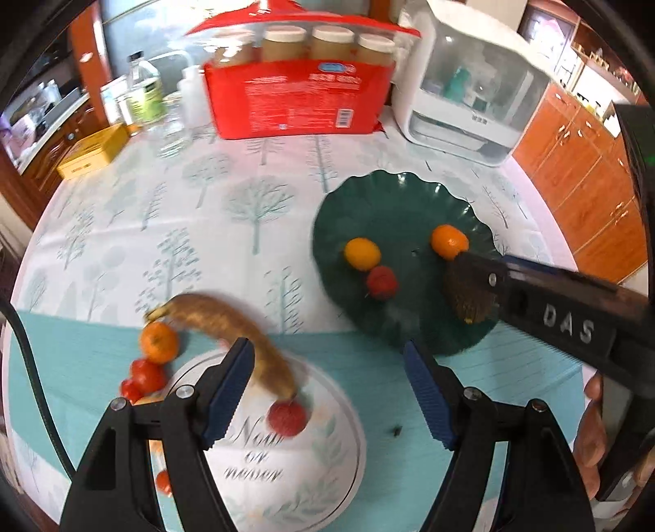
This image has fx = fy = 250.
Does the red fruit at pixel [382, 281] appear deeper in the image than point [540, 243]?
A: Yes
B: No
B
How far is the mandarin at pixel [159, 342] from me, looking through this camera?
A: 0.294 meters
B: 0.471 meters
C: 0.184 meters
C
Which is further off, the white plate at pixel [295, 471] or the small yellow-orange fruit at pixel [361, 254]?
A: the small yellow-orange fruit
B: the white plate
A
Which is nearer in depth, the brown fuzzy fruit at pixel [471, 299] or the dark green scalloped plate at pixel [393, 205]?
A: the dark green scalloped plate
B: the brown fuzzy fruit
B
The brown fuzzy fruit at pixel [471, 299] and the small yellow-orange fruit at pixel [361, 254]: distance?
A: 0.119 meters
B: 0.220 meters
A
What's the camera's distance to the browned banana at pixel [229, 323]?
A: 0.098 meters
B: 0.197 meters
B
